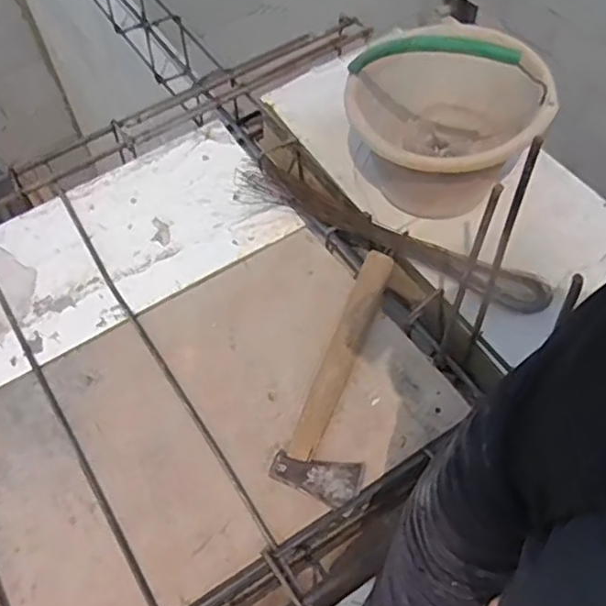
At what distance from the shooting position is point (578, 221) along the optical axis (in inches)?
35.66

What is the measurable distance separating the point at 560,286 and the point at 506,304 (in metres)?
0.08

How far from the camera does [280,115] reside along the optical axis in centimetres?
106.8

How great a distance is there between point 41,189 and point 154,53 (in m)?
0.54

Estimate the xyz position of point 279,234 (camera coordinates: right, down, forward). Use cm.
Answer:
(-3.3, -9.5, 90.6)

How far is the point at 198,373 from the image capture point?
0.79 meters

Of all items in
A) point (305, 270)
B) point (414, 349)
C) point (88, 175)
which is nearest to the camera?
point (414, 349)

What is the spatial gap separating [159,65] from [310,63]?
430 millimetres

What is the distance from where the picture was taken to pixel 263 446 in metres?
0.73

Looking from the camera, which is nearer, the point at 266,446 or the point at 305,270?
the point at 266,446

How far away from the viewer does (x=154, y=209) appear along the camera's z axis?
3.109 feet

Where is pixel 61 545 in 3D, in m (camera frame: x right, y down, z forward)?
(-0.257, 0.258, 0.673)

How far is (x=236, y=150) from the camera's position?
100.5 cm

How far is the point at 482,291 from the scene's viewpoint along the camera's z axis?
0.82m

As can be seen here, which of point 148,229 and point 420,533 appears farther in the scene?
point 148,229

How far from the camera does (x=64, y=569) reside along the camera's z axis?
66.0cm

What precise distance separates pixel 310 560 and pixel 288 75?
2.538ft

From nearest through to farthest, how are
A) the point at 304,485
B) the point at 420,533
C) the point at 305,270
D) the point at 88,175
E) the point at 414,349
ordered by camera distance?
the point at 420,533 < the point at 304,485 < the point at 414,349 < the point at 305,270 < the point at 88,175

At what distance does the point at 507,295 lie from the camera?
81.0 cm

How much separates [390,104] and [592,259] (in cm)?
35.0

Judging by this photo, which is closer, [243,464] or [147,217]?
[243,464]

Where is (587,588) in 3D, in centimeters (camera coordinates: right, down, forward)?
(10.2, 10.2, 23.1)

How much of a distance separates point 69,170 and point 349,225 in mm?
469
